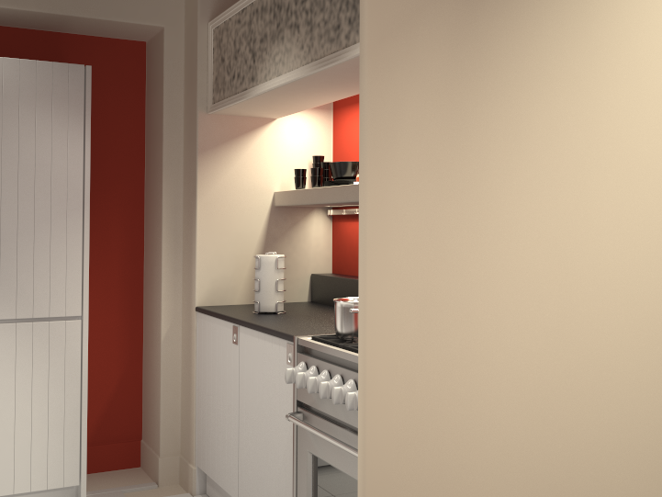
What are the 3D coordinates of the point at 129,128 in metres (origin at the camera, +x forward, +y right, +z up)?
(4.99, -1.23, 0.74)

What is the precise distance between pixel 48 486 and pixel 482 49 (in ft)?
14.2

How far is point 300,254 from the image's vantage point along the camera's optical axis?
4751 millimetres

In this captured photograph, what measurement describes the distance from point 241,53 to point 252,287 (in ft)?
4.36

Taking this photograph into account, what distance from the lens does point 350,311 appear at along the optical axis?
3.08m

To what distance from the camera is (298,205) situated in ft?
14.6

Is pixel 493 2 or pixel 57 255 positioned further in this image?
pixel 57 255

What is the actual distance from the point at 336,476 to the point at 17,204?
2.15m

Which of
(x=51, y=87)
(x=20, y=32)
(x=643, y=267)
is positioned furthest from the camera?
(x=20, y=32)

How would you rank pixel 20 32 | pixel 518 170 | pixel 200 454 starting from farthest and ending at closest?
1. pixel 20 32
2. pixel 200 454
3. pixel 518 170

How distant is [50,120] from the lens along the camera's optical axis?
4.10 metres

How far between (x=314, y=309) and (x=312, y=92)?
1204 millimetres

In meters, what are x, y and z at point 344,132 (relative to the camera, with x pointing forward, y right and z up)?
(4.68, 0.08, 0.67)

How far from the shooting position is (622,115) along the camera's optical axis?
0.71 ft

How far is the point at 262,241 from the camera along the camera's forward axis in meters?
4.64

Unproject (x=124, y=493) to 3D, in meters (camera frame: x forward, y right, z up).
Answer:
(4.57, -1.13, -1.34)

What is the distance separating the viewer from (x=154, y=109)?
4832 mm

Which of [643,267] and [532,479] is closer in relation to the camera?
[643,267]

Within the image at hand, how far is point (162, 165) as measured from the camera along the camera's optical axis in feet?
15.3

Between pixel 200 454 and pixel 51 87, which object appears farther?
pixel 200 454

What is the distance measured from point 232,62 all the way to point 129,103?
3.67 ft

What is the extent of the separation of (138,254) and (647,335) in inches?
197

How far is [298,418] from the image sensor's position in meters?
3.19
